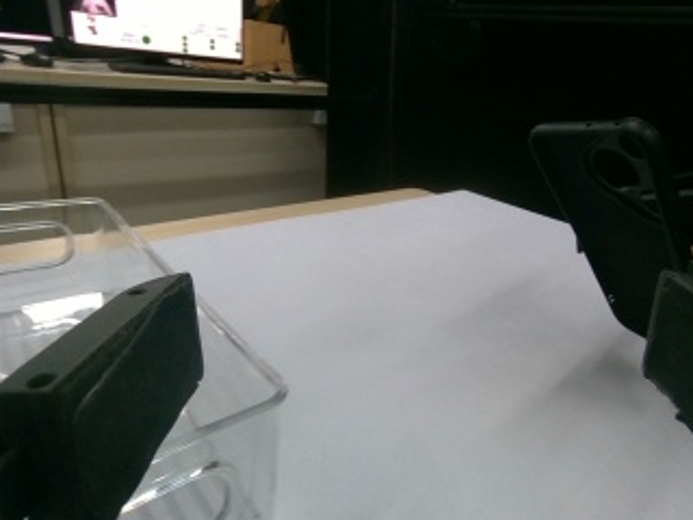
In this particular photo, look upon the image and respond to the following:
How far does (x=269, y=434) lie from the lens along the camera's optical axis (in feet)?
0.523

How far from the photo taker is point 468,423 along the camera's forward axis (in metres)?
0.257

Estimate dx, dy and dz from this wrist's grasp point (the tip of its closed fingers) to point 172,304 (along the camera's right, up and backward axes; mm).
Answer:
(-47, 0, 28)

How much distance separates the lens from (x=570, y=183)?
0.250m

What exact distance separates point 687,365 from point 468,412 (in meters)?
0.204

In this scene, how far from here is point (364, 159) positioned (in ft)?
5.463

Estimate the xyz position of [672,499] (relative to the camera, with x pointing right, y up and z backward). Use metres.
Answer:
(0.158, -0.116, -0.217)

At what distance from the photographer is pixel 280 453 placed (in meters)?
0.229

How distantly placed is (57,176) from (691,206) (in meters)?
1.535

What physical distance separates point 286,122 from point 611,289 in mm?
1746

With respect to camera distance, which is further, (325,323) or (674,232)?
(325,323)

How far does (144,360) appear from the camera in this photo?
75 mm

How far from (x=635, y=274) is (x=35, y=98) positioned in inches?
43.53

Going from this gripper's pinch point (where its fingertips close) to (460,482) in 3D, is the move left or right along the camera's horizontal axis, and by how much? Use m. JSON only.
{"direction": "right", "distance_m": 0.037}

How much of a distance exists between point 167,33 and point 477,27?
111.4cm

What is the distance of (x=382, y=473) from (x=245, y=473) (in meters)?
0.086

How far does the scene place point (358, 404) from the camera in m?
0.266

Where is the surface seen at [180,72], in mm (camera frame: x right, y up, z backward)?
(-585, 665, -1700)

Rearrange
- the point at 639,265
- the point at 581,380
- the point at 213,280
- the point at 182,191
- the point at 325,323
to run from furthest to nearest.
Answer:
the point at 182,191
the point at 213,280
the point at 325,323
the point at 581,380
the point at 639,265

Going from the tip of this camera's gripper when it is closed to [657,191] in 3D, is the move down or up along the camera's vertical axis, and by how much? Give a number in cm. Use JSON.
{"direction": "up", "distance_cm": 3.8}

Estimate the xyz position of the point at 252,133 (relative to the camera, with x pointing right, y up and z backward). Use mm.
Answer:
(-352, 479, -1798)

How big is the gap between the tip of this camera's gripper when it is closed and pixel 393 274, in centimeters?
32.5

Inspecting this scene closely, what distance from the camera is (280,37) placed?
7.365ft

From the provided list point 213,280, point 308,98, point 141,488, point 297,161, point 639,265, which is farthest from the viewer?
point 297,161

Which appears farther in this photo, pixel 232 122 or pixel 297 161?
pixel 297 161

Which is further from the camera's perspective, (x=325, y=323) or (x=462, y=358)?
(x=325, y=323)

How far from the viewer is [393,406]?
267 mm
